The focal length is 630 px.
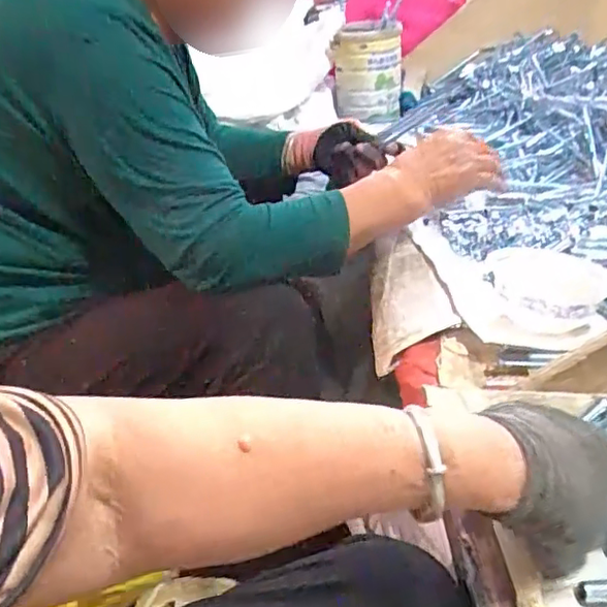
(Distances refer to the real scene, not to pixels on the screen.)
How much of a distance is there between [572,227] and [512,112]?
437mm

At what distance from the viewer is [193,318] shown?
2.435 ft

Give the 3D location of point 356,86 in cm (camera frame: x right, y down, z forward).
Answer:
(9.9, -40.6, 117.1)

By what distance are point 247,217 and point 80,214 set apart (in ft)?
0.563

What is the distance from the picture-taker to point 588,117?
0.925 metres

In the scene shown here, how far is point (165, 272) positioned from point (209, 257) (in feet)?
0.179

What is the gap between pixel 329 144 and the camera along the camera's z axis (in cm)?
88.8

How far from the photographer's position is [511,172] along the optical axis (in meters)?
0.894

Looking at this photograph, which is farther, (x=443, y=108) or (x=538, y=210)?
(x=443, y=108)

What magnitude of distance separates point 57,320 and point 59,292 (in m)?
0.040

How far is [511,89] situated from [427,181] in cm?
53.1

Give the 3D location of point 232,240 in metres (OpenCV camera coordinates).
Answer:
(-0.074, -0.066, 0.655)

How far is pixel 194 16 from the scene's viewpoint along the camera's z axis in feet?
2.539

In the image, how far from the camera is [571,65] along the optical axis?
1.114 metres

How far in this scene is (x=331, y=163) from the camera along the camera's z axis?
35.33 inches

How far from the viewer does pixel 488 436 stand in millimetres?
347

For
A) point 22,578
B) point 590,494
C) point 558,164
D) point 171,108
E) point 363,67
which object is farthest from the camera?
point 363,67

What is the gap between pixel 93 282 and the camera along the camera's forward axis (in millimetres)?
693

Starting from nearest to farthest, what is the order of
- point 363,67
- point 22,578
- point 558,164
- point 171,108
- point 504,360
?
point 22,578 → point 504,360 → point 171,108 → point 558,164 → point 363,67

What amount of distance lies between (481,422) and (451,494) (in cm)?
5.0

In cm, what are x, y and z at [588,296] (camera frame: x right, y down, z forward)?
(24.7, -0.6, 54.2)

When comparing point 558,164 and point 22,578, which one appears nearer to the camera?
point 22,578

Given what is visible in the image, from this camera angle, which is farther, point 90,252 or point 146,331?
point 146,331
